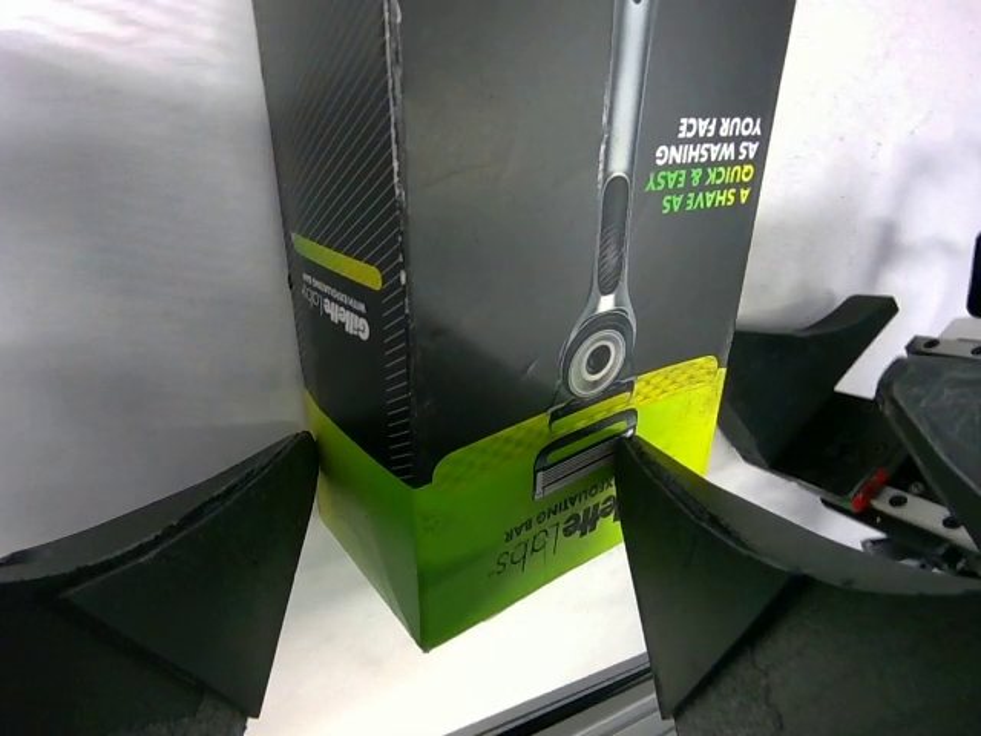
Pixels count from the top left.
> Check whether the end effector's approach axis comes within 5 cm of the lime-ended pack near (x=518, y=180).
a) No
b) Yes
a
